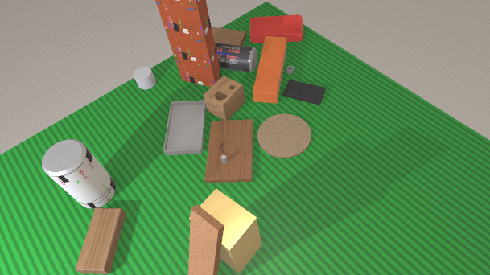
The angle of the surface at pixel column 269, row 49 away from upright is 90 degrees.
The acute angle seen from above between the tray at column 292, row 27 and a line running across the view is 2 degrees.
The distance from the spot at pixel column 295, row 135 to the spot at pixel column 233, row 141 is 5 inches.
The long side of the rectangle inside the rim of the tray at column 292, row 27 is 5 inches.
